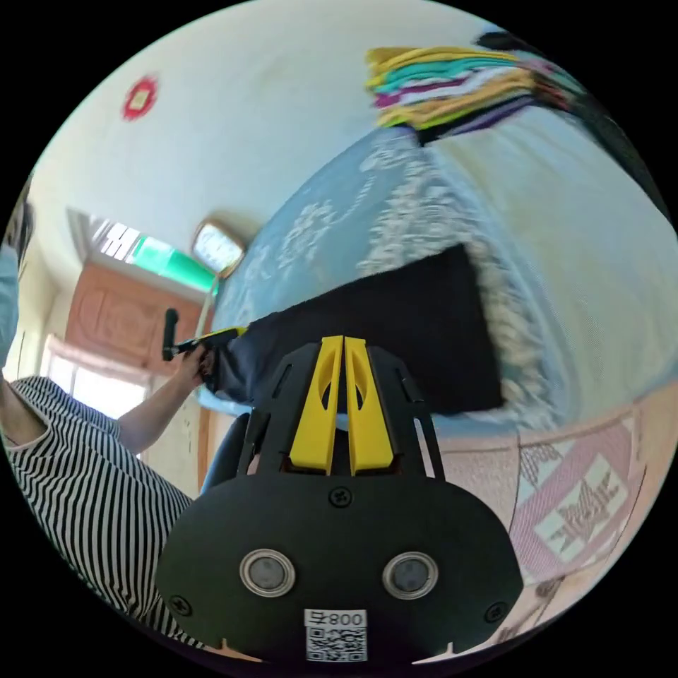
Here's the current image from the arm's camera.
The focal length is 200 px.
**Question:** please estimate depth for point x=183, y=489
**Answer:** 201.3 centimeters

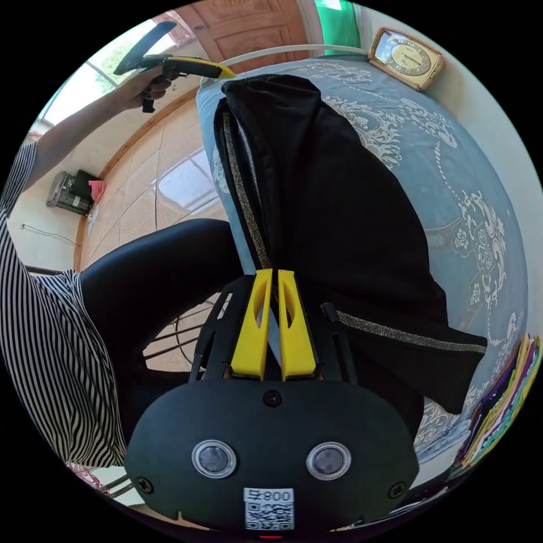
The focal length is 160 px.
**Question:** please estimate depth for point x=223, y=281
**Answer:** 25.4 centimeters

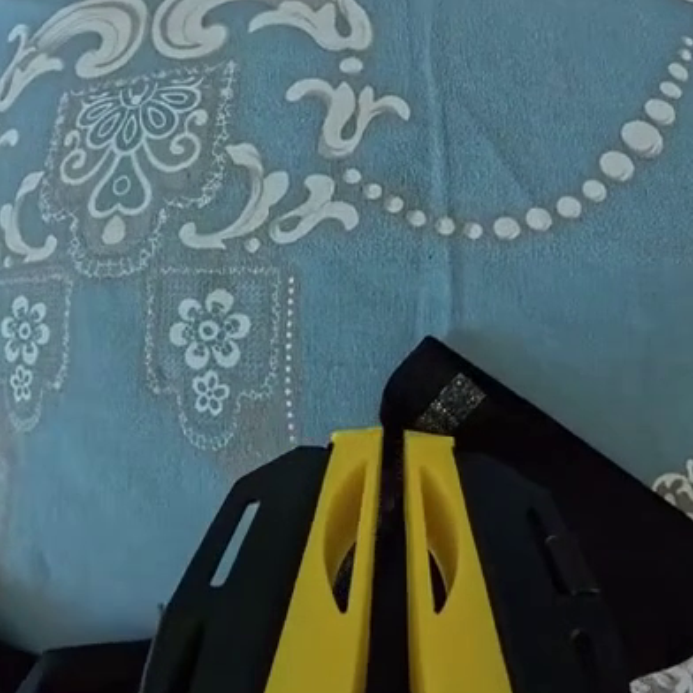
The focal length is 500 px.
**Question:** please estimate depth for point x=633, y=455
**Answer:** 17.6 centimeters

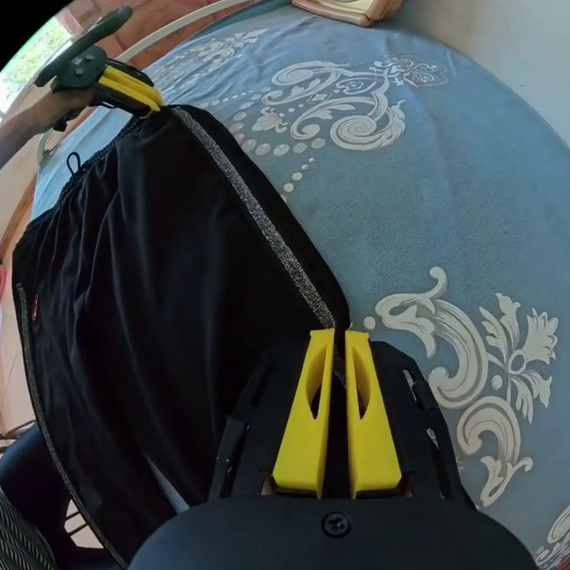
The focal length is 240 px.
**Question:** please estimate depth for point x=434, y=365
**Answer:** 15.4 centimeters

